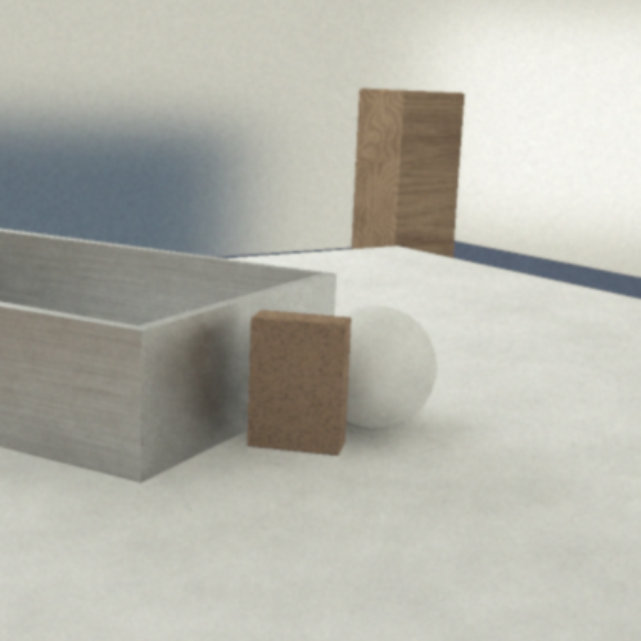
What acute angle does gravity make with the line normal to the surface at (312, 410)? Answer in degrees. 90
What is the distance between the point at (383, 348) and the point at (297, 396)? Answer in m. 0.05
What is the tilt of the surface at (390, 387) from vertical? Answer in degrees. 4
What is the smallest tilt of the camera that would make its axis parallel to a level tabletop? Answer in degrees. 12
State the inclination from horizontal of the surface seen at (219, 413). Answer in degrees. 90
